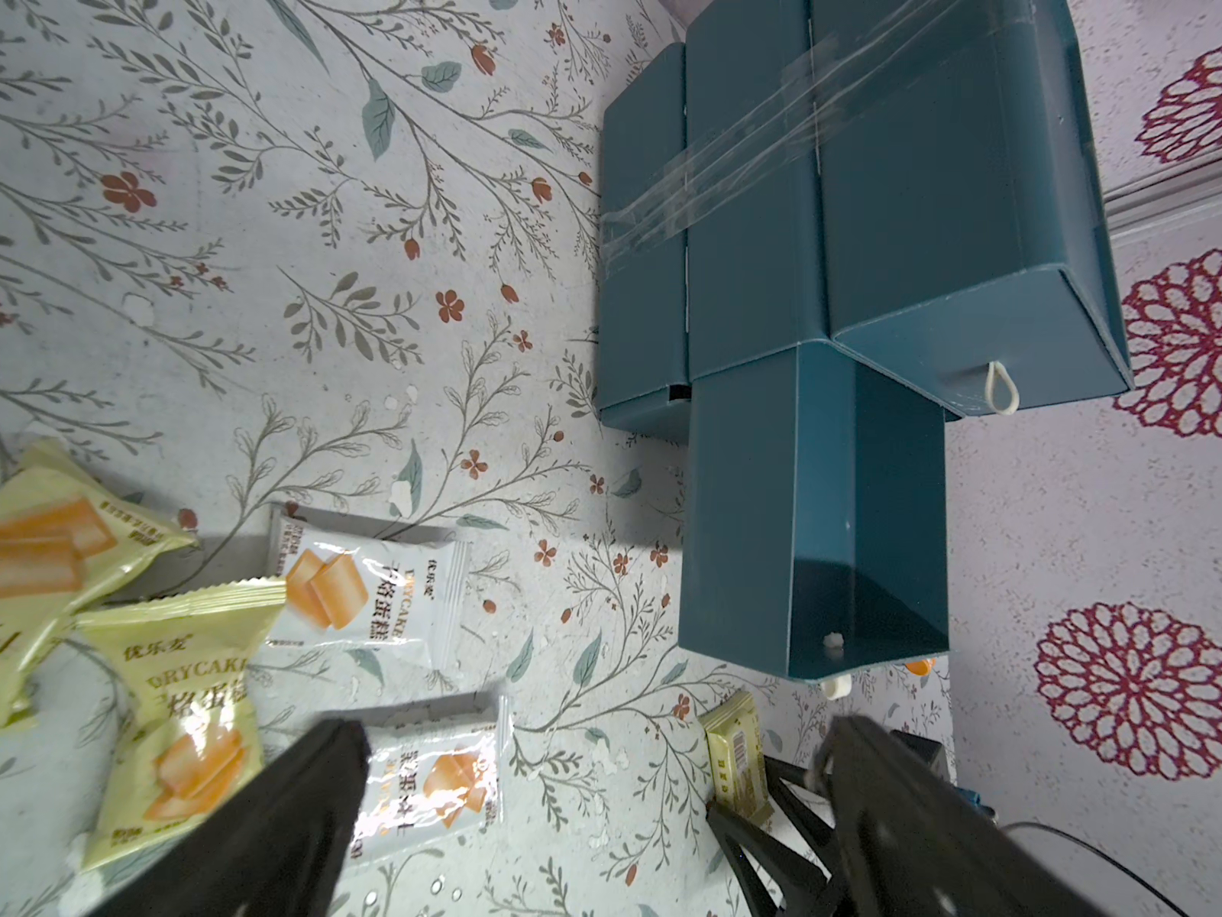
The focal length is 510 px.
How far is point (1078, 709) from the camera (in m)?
0.61
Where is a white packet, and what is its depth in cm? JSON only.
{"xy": [376, 594], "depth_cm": 21.3}
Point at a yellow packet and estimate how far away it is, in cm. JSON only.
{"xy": [50, 542], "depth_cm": 15.3}
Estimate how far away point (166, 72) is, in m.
0.20
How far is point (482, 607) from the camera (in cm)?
25.7
